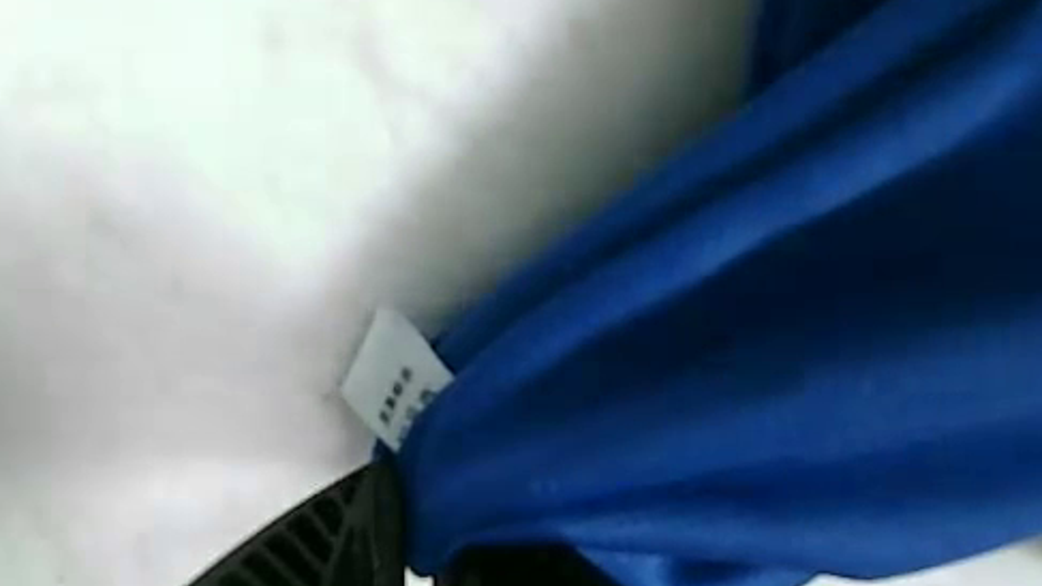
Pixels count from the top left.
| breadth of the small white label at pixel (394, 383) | 11 mm. |
